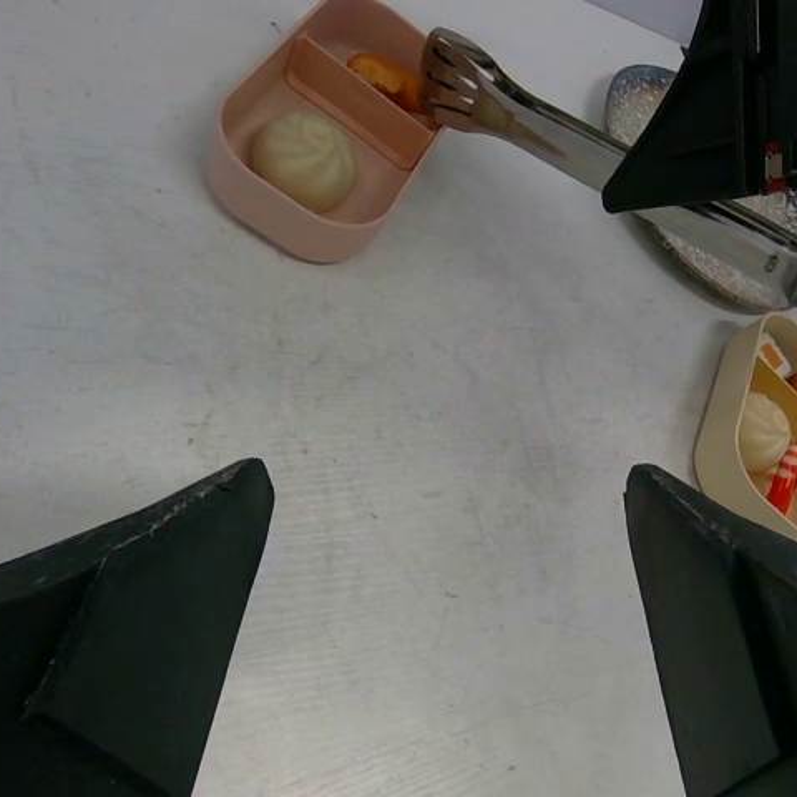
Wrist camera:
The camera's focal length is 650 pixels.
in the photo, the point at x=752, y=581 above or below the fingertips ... below
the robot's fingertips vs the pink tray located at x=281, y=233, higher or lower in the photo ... lower
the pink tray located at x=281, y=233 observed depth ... 35.2cm
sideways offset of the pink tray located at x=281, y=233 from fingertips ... left by 9.7cm
